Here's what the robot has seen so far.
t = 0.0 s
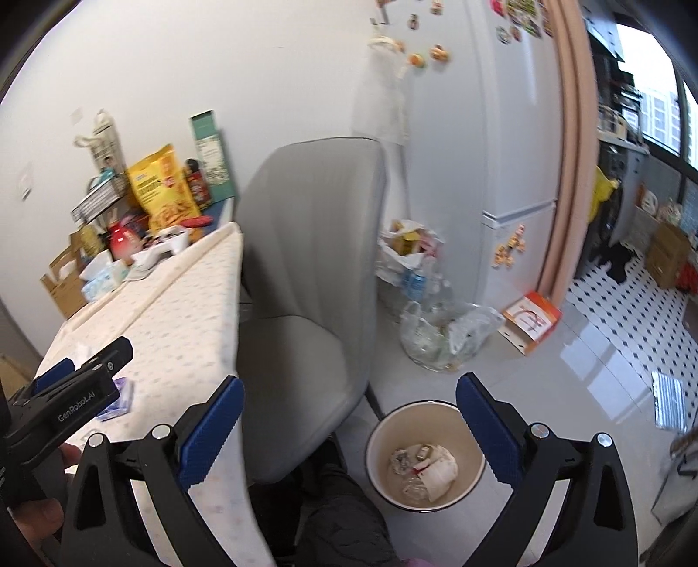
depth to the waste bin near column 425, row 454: 62.1cm
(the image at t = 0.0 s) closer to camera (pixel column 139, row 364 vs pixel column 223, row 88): pixel column 139, row 364
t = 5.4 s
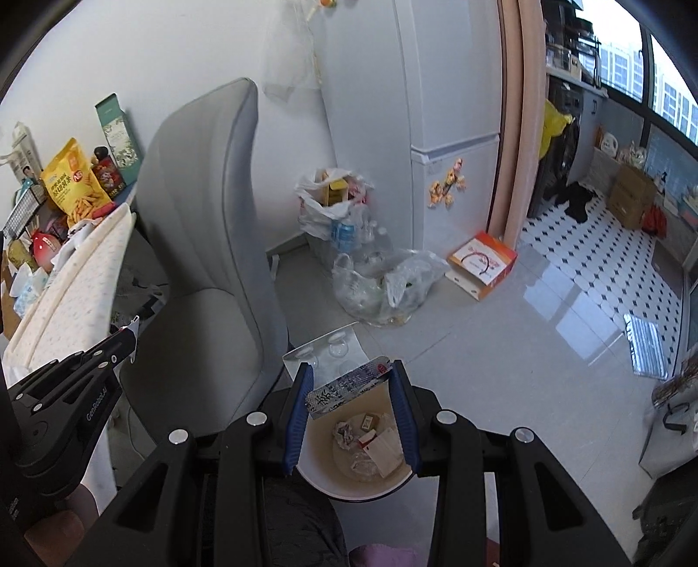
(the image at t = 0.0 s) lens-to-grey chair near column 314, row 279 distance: 65.5cm
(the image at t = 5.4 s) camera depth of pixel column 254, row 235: 35.3cm
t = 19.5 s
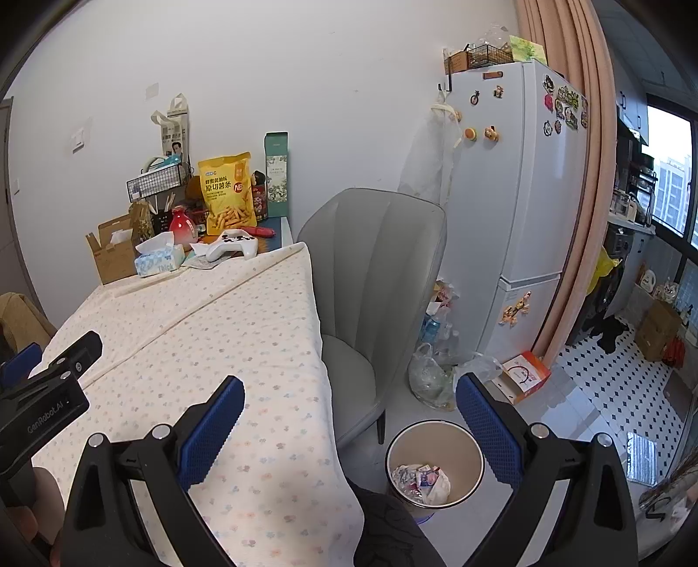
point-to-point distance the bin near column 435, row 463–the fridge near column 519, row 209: 88.4cm
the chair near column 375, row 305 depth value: 71.4cm
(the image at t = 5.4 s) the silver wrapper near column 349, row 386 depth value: 10.8cm
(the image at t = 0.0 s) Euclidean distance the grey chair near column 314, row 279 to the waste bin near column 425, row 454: 55.5cm
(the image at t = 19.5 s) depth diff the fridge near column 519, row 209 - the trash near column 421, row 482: 11.9cm
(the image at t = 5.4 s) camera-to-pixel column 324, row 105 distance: 87.9cm
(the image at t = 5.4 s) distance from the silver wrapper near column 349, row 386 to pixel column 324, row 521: 40.3cm
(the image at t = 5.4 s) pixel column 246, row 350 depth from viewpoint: 51.2cm
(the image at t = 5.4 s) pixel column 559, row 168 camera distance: 103.7cm
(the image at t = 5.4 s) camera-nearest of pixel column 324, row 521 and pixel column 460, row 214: pixel column 324, row 521
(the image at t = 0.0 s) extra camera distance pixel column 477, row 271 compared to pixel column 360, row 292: 48.8cm
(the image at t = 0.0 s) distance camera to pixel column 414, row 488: 55.9cm
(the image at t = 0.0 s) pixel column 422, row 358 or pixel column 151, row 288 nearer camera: pixel column 151, row 288
